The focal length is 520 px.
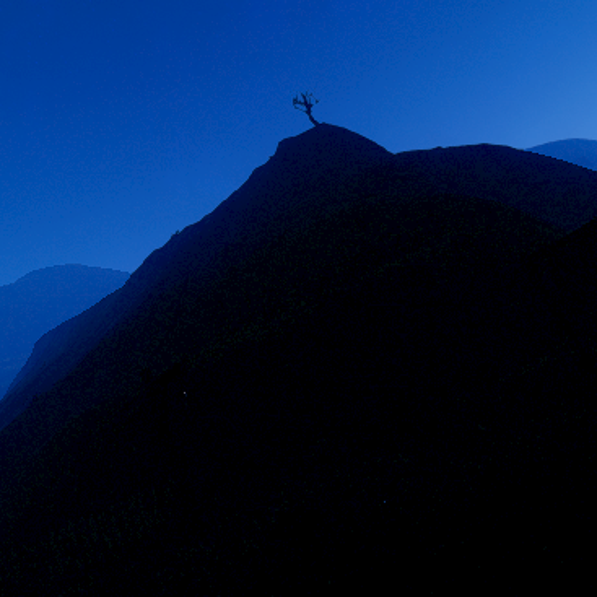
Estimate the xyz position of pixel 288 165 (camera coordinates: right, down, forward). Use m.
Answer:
(-0.80, -11.27, 42.16)

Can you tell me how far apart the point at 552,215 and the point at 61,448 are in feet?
81.0

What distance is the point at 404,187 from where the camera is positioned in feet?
80.2

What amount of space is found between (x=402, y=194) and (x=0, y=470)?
20.7 meters

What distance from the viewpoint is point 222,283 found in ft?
69.5

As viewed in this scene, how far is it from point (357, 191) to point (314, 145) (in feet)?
52.0

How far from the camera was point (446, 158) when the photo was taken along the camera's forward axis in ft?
110

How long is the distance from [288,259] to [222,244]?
2079cm

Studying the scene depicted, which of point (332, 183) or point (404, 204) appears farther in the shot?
point (332, 183)

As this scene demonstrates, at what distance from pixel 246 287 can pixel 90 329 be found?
4088 centimetres

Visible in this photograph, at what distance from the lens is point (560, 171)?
1302 inches

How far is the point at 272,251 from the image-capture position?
63.8 ft

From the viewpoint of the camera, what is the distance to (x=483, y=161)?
33745mm

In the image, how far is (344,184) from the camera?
2846 cm

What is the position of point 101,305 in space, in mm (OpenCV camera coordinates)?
(-23351, 336, 62887)

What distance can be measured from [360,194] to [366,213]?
703 centimetres

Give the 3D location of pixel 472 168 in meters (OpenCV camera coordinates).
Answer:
(11.54, -8.73, 33.43)

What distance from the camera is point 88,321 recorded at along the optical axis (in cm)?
6229

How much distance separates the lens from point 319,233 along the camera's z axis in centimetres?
1871
